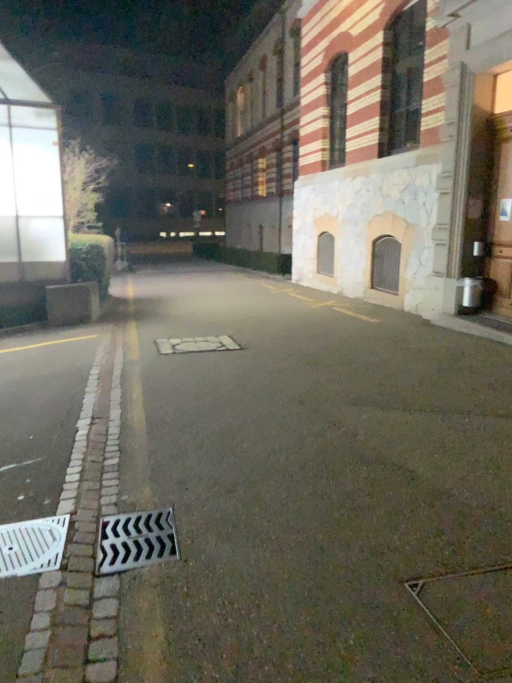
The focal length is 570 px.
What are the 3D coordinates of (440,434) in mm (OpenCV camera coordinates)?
(1325, 722, 4074)

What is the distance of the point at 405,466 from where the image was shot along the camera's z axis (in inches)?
140

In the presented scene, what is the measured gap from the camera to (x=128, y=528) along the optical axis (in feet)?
9.61

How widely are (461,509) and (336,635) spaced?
1.21 metres

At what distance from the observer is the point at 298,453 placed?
3830 millimetres

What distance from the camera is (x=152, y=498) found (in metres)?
3.25

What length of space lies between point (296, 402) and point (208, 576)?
2.58 m

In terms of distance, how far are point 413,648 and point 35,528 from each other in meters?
1.91

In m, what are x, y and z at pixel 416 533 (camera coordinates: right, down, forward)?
(0.79, 0.98, 2.79)

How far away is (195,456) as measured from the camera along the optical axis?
3.84m

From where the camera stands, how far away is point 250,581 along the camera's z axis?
2.45 m

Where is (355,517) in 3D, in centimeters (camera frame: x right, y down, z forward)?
(52, 96, 296)

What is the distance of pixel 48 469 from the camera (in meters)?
3.64

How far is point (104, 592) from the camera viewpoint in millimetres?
2426

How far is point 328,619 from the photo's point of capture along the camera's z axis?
220 cm

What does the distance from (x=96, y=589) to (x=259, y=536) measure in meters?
0.80
